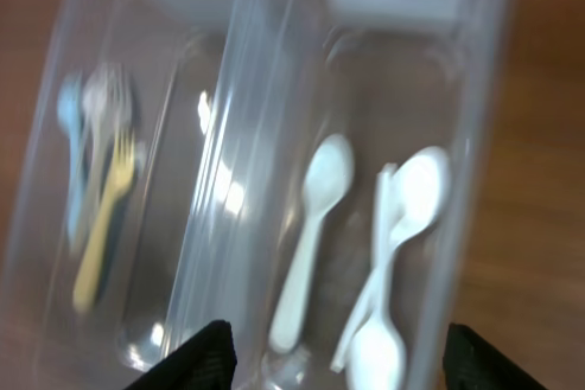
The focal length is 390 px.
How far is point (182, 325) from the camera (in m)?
0.316
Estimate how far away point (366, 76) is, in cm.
29.7
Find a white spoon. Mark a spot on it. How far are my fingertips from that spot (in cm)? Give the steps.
Where the fingertips would meet: at (337, 340), depth ≈ 9.5 cm
White spoon: at (332, 166), depth ≈ 29.3 cm
Forward = object depth - fingertip depth = 29.3 - 9.5 = 19.8 cm
Right of the fingertips ≈ -0.4 cm
Down from the fingertips ≈ -5.9 cm
Straight-line distance = sqrt(forward^2 + right^2 + down^2) = sqrt(19.8^2 + (-0.4)^2 + (-5.9)^2) = 20.7 cm
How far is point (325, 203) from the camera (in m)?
0.293
